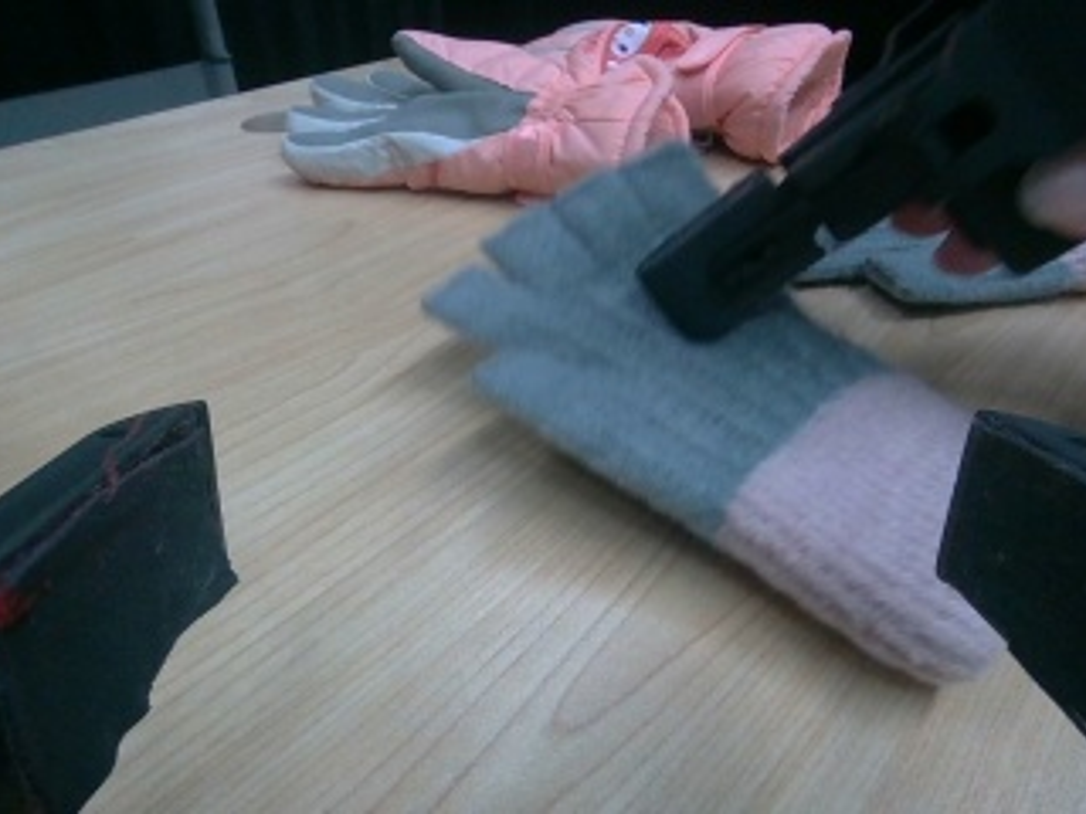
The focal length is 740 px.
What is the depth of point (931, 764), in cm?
12.8
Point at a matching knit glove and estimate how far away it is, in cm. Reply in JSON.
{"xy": [789, 449], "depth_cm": 17.0}
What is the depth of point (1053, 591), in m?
0.074
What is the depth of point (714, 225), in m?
0.173
